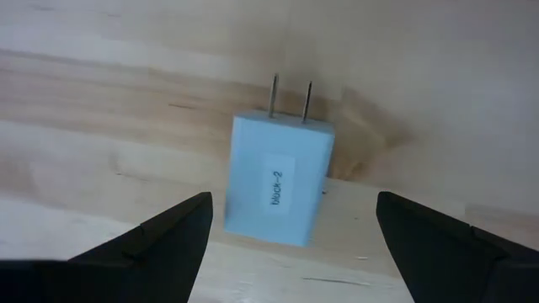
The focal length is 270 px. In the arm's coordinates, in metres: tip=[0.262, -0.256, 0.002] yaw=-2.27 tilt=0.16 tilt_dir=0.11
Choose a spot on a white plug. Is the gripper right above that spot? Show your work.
White plug: pixel (281, 144)
Going straight down, the gripper lands at: (297, 201)
Gap right in the image: about -0.005 m
Gap up in the image: about 0.026 m
Image right, in the arm's axes = (cos(yaw), sin(yaw)) = (cos(-2.27), sin(-2.27)) = (-0.644, -0.765)
Image up, in the arm's axes = (-sin(yaw), cos(yaw)) = (0.765, -0.644)
Move = gap right * image right + gap up * image up = -0.005 * (-0.644, -0.765) + 0.026 * (0.765, -0.644) = (0.023, -0.013) m
Goal = tip + move = (0.262, -0.256) + (0.023, -0.013) = (0.285, -0.269) m
Length of the move = sqrt(0.023^2 + (-0.013)^2) = 0.026 m
Lined up (within 0.02 m)? 0.026 >= 0.02, so no
